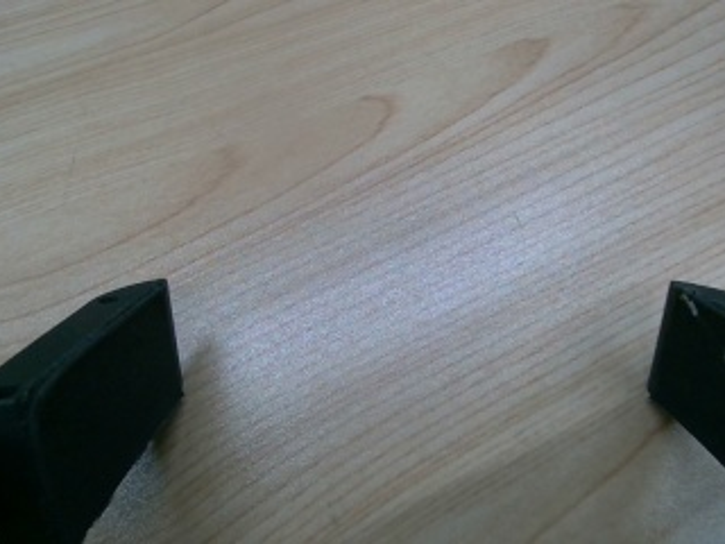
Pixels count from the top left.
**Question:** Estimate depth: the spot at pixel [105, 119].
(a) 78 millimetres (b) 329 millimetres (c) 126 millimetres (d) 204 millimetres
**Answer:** c

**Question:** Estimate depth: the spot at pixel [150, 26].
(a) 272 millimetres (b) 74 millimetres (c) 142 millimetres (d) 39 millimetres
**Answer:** c

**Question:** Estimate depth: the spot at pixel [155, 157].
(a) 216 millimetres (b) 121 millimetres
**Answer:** b

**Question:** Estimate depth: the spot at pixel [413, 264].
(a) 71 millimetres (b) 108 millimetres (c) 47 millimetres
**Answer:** b

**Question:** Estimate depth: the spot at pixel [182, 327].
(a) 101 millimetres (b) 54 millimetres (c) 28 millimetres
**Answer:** a

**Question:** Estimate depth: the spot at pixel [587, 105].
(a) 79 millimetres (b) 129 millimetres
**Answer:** b

